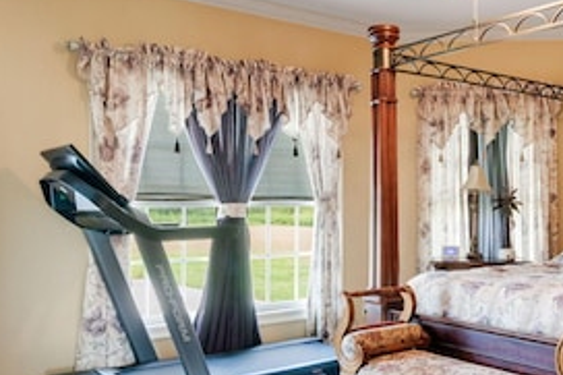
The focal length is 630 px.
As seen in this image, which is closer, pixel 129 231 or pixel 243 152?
pixel 129 231

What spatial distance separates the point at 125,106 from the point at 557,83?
357 cm

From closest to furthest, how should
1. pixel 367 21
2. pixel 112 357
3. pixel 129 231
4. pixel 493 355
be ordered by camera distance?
pixel 493 355 < pixel 129 231 < pixel 112 357 < pixel 367 21

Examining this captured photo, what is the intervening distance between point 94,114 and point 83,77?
0.23 metres

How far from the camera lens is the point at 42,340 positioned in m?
4.07

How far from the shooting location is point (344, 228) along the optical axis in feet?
16.5

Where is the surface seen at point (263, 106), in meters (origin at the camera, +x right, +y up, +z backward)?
(-0.10, 0.57, -4.63)

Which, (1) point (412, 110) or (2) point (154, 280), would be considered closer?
(2) point (154, 280)

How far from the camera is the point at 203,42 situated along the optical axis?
4.58 meters

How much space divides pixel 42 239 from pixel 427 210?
2.86 m

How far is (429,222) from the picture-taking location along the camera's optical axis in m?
5.21

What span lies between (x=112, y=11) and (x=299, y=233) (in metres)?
2.00

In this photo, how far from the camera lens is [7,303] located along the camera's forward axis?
13.1 feet

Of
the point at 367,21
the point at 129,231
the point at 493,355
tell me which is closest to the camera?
the point at 493,355

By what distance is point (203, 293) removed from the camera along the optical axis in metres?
4.51

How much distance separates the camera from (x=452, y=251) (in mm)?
4780

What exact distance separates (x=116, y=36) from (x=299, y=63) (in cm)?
134

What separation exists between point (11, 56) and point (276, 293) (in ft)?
7.66

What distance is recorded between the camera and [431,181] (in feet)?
17.2

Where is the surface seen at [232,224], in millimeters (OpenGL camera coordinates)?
(-277, -234, -4015)

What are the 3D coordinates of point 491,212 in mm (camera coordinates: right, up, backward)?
(1817, -213, -5244)

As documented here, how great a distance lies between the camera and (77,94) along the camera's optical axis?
13.7 feet

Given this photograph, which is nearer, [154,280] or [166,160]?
[154,280]
